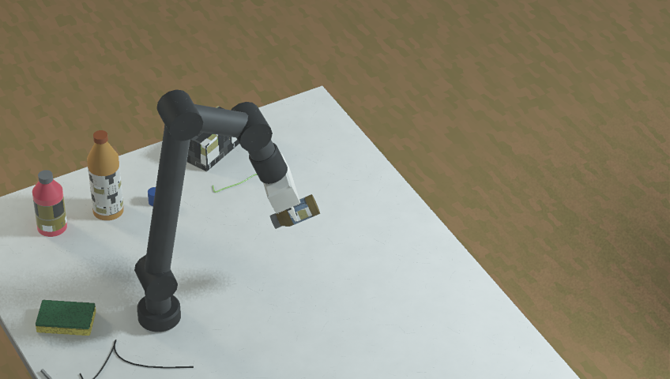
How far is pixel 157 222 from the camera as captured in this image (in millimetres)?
3768

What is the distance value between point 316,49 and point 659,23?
107.8 centimetres

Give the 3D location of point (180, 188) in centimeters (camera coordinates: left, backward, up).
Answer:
(29.4, -372.8, 0.2)

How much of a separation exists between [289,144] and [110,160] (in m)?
0.466

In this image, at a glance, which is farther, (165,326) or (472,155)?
(472,155)

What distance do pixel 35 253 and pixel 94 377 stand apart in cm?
38.9

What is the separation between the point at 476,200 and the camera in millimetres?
5498

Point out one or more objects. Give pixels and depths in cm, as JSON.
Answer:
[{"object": "sponge", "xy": [65, 317], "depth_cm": 392.2}]

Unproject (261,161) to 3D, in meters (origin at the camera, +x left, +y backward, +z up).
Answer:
(0.143, -3.786, 0.054)

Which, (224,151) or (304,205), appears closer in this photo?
(304,205)

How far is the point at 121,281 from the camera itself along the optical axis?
4036 mm

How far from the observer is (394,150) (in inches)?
222.93

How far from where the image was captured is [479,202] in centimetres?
549.3

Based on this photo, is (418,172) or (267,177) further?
(418,172)

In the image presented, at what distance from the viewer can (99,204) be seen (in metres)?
4.146

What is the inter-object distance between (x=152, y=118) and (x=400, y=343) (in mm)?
2052

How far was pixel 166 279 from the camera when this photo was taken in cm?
384.4

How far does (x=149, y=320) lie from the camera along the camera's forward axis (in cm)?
390.6
